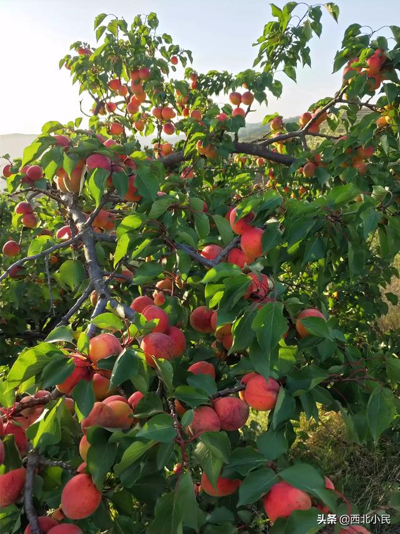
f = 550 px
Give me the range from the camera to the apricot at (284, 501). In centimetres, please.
54.9 centimetres
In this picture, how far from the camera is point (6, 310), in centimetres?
140.6 centimetres
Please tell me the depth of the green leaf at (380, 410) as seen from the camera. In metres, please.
0.623 metres
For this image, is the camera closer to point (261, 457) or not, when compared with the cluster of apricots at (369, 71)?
yes
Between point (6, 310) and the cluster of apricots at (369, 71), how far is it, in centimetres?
108.1 centimetres
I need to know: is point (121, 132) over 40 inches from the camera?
yes
